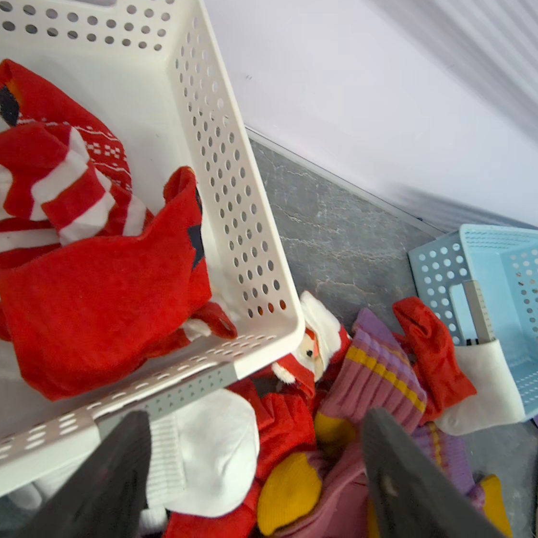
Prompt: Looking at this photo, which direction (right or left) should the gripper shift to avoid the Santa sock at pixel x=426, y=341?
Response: Left

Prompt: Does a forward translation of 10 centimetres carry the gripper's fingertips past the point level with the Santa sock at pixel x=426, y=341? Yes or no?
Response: No

